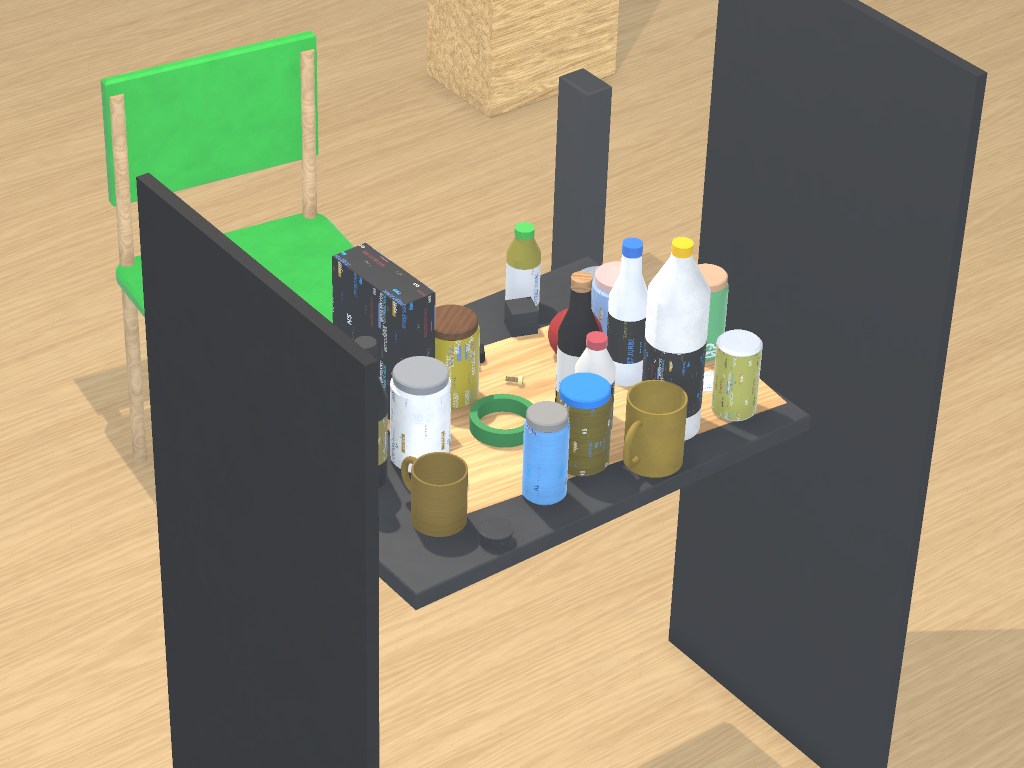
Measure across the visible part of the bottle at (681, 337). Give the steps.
Actual size ≈ 8.5 cm
Edges: (645, 335), (706, 340)
Size in pixels = √((706 − 645)² + (340 − 335)²) = 61 px
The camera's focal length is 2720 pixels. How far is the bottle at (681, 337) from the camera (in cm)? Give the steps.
Depth = focal length × actual size / size in pixels = 2720 × 8.5 / 61 = 379.0 cm
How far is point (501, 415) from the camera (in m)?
3.95
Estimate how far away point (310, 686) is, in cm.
377.4
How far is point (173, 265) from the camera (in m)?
3.67
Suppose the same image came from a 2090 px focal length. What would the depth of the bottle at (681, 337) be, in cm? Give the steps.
Depth = focal length × actual size / size in pixels = 2090 × 8.5 / 61 = 291.2 cm
